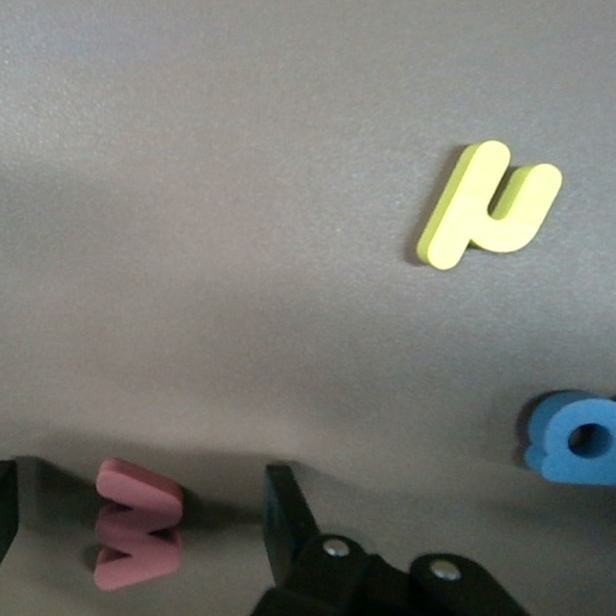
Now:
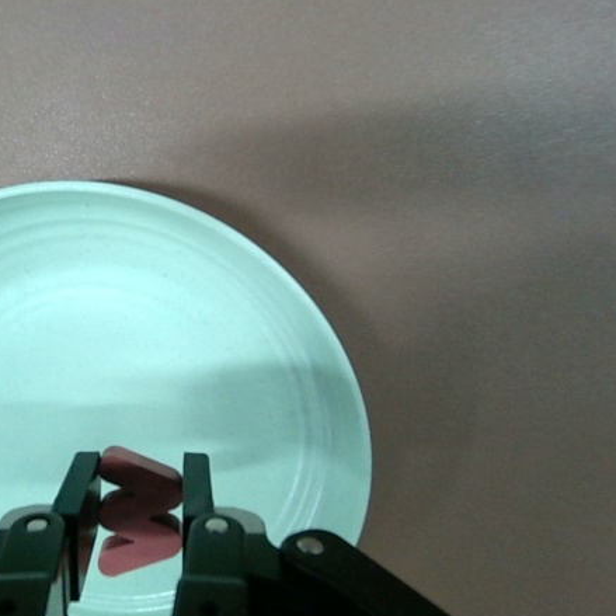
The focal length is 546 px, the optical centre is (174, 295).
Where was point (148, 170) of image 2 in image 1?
out of view
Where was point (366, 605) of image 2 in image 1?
on the gripper
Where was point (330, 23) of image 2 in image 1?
out of view
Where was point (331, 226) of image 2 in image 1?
out of view
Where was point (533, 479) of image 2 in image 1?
out of view
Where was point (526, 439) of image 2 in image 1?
out of view
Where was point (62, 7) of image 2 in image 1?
out of view
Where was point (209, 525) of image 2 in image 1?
on the gripper
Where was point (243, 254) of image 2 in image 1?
out of view
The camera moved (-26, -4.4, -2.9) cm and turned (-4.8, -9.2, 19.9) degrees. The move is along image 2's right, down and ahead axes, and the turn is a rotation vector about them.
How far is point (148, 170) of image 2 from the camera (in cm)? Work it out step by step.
Same point in image 1: out of view, so can't triangulate
Depth by eye: about 19.1 cm
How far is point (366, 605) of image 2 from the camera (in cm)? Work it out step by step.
Same point in image 1: it moves with the camera, so can't triangulate
Depth by eye: about 9.2 cm
